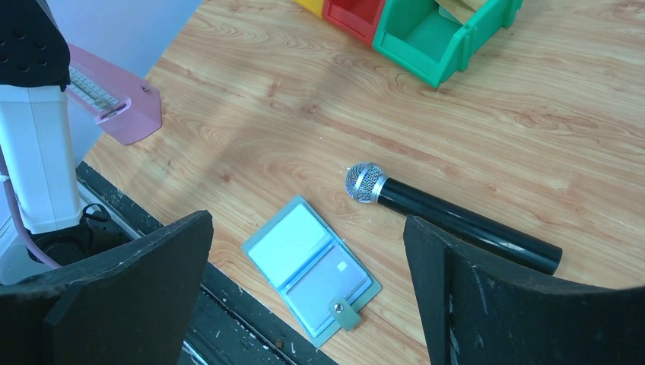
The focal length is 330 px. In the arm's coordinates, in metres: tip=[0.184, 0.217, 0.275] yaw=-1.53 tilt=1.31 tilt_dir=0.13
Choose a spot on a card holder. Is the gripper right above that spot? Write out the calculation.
Card holder: pixel (325, 285)
Going straight down, the gripper lands at: (388, 284)
Gap right in the picture: about -0.072 m
Gap up in the picture: about 0.000 m
Picture right, in the arm's axes = (cos(yaw), sin(yaw)) = (cos(-1.53), sin(-1.53)) = (0.041, -0.999)
Picture up, in the arm's axes = (-sin(yaw), cos(yaw)) = (0.999, 0.041)
Move = gap right * picture right + gap up * picture up = -0.072 * (0.041, -0.999) + 0.000 * (0.999, 0.041) = (-0.003, 0.072) m
New position = tip + move = (0.184, 0.217) + (-0.003, 0.072) = (0.181, 0.289) m
Length of the move = sqrt((-0.003)^2 + 0.072^2) = 0.072 m
Lined up (within 0.02 m)? 0.072 >= 0.02, so no
